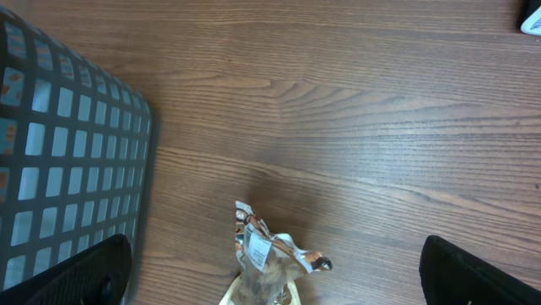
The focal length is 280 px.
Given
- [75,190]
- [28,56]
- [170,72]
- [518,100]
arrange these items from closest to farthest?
[28,56], [75,190], [518,100], [170,72]

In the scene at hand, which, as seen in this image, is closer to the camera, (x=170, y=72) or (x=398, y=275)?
(x=398, y=275)

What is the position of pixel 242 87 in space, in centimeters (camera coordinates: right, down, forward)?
(-4.3, -9.7, 41.5)

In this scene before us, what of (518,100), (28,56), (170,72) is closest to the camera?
(28,56)

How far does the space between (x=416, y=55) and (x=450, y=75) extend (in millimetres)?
50

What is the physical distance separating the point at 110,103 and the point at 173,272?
0.263 metres

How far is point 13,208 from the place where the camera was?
212 millimetres

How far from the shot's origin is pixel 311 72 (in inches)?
15.60

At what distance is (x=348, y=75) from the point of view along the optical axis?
386 millimetres

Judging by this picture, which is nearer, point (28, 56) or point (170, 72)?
point (28, 56)

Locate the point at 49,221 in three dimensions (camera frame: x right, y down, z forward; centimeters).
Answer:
(-19.7, 6.1, 24.3)

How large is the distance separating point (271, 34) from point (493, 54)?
0.977ft

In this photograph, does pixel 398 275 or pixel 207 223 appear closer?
pixel 398 275

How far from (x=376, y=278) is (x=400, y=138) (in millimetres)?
187

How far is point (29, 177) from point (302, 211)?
0.974 feet

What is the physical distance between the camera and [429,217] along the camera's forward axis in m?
0.353

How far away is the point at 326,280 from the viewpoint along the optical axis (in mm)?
372

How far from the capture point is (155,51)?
1.472 feet

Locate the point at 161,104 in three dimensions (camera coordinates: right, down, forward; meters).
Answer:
(-0.174, -0.077, 0.439)

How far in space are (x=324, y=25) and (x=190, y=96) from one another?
22.7 cm

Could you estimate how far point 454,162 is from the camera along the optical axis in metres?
0.352

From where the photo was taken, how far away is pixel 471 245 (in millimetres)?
341

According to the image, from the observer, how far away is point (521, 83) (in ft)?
1.126
